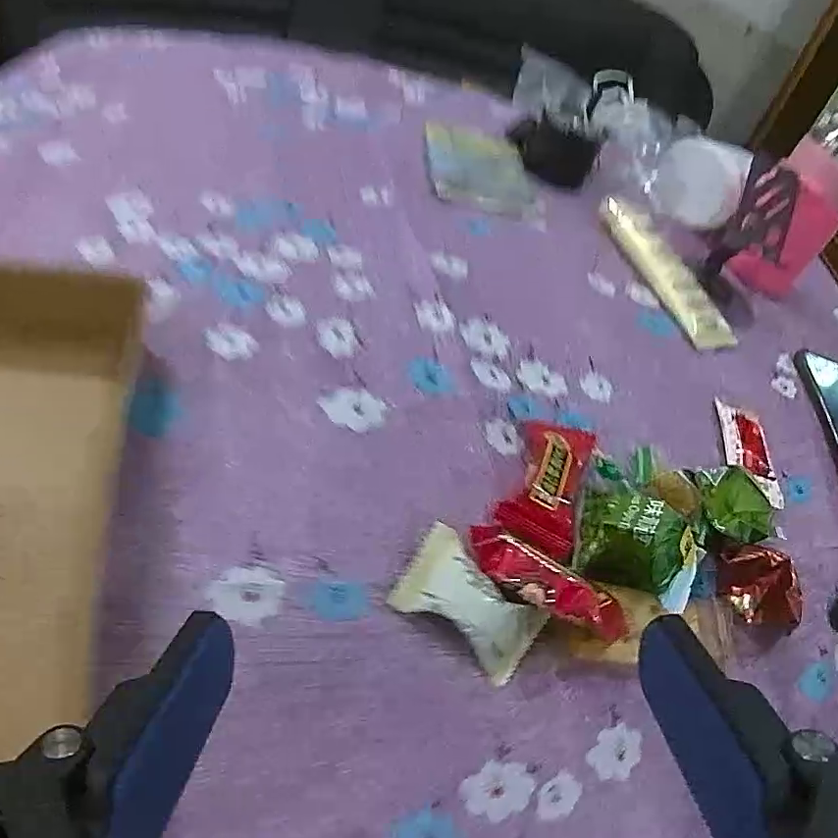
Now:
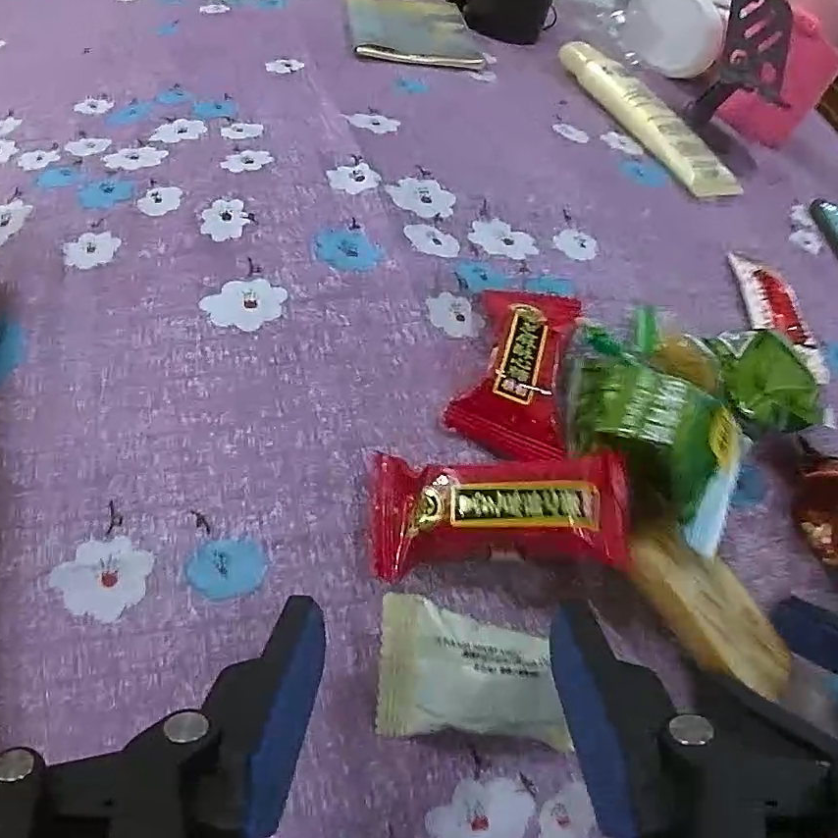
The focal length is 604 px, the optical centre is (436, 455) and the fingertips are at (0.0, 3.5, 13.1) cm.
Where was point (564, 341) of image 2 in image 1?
[582, 466]
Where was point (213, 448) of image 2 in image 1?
[330, 514]
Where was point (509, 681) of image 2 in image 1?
[528, 693]
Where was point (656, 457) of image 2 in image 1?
[642, 549]
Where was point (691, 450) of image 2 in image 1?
[667, 545]
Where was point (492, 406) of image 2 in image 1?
[528, 508]
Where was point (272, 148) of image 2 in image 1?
[371, 278]
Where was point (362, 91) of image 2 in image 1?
[440, 231]
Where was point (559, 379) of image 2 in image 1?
[576, 494]
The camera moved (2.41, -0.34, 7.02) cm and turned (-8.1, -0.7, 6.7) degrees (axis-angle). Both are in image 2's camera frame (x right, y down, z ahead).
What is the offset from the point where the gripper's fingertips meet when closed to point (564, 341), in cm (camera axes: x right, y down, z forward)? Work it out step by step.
Match in image 1: (582, 466)
Lens distortion: small
Corrected for the turn = (582, 466) rotated by (8.1, 0.7, -6.7) degrees = (587, 362)
Shift in x = 587 - 564 = 23 px
Pixels from centre = 587 - 436 = 151 px
Depth = (focal length × move right - pixels from centre × move ahead) / shift = (604 × 2.41 - 151 × 7.02) / 23 = (1455.64 - 1060.02) / 23 = 395.62 / 23 = 17.2 cm
Right of the camera ≈ 3.8 cm
Down from the camera ≈ -3.4 cm
Offset = (right, down, depth) - fingertips = (3.8, -3.4, 17.2) - (0.0, 3.5, 13.1) = (3.8, -6.9, 4.1) cm
Would closing now pinch that exact spot? no
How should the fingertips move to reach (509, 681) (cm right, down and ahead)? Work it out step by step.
Match in image 1: (528, 693)
Lens distortion: small
Corrected for the turn = (528, 693) rotated by (8.1, 0.7, -6.7) degrees = (553, 587)
Shift in y = 587 - 681 = -94 px
Pixels from centre = 587 - 455 = 132 px
Depth = (focal length × move down - pixels from centre × move ahead) / shift = (604 × (-0.34) - 132 × 7.02) / (-94) = (-205.36 - 926.64) / (-94) = -1132 / (-94) = 12.0 cm
Right of the camera ≈ 1.5 cm
Down from the camera ≈ 4.7 cm
Offset = (right, down, depth) - fingertips = (1.5, 4.7, 12.0) - (0.0, 3.5, 13.1) = (1.5, 1.2, -1.1) cm
Would closing now pinch that exact spot? yes
